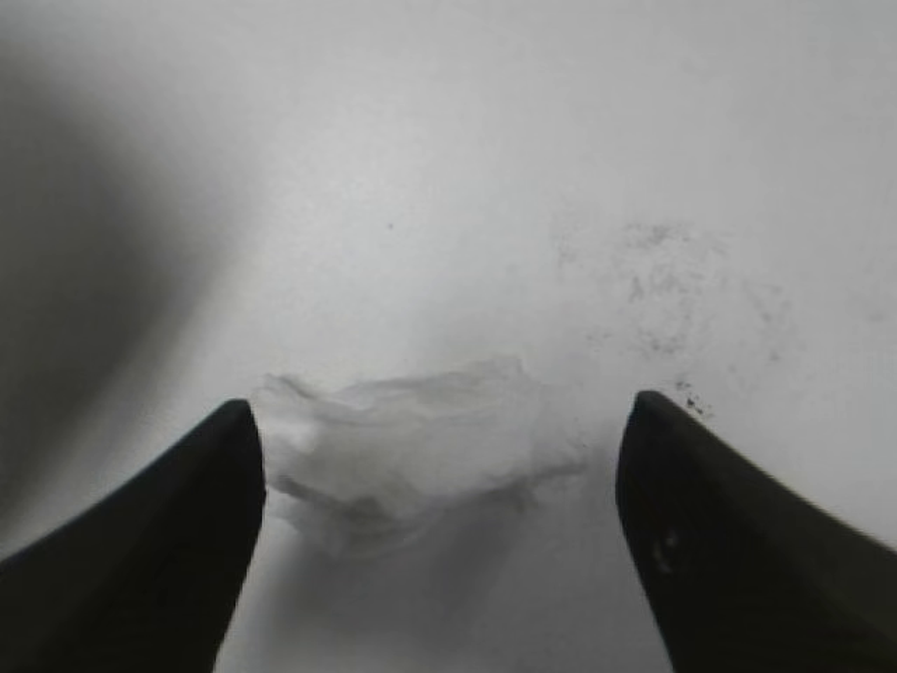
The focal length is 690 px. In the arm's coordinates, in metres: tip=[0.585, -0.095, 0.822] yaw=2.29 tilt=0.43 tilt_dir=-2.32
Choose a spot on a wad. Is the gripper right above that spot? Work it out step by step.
Wad: pixel (407, 449)
Spot straight below the gripper: (449, 419)
Offset right in the picture ≈ -0.010 m
Offset up in the picture ≈ -0.007 m
Picture right, in the arm's axes = (cos(yaw), sin(yaw)) = (cos(2.29), sin(2.29)) = (-0.659, 0.752)
Picture up, in the arm's axes = (-sin(yaw), cos(yaw)) = (-0.752, -0.659)
Move = offset right × picture right + offset up × picture up = -0.010 × (-0.659, 0.752) + (-0.007) × (-0.752, -0.659) = (0.012, -0.003) m
Target = tip + move = (0.585, -0.095) + (0.012, -0.003) = (0.597, -0.098) m
Distance to move = √(0.012² + (-0.003)²) = 0.012 m
Lined up (within 0.02 m)? 0.012 < 0.02, so yes
